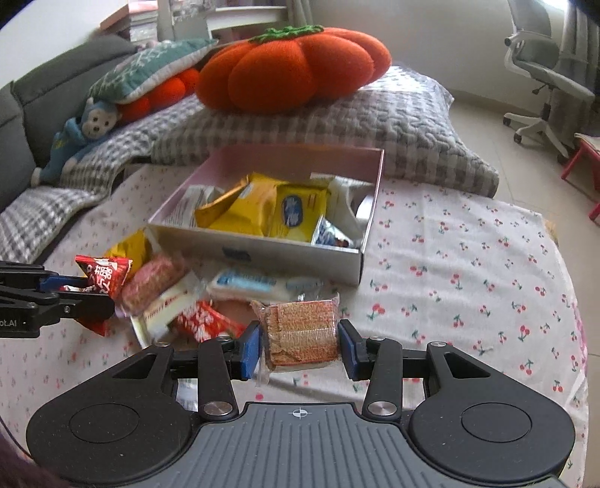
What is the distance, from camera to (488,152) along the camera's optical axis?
3.609 feet

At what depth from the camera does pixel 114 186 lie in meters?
0.477

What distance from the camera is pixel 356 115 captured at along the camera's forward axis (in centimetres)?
39.1

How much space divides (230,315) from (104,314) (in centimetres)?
11.9

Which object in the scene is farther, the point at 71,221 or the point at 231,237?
the point at 71,221

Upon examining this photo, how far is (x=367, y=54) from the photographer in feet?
1.170

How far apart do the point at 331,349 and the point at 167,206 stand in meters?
0.295

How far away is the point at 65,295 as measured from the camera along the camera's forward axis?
0.407 feet

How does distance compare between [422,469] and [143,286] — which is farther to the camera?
[143,286]

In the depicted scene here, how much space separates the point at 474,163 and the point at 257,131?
0.346 m

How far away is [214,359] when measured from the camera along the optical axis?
8.3cm

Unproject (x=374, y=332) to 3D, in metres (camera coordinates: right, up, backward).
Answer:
(0.062, -0.063, -0.228)

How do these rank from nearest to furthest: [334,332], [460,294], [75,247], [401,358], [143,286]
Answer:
[401,358], [334,332], [460,294], [143,286], [75,247]

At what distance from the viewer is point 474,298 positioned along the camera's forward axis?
0.765ft

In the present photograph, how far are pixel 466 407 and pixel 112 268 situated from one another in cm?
22.3

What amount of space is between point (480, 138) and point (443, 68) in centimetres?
80.8

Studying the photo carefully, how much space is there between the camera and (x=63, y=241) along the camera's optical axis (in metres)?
0.385

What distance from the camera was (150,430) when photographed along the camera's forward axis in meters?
0.043

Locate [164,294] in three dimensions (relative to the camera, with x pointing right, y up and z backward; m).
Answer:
(-0.145, -0.038, -0.270)

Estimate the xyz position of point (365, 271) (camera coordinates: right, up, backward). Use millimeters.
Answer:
(64, -13, -274)

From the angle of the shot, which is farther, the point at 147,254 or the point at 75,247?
the point at 75,247

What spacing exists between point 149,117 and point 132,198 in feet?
1.082

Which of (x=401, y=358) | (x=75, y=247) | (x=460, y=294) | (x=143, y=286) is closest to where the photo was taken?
(x=401, y=358)
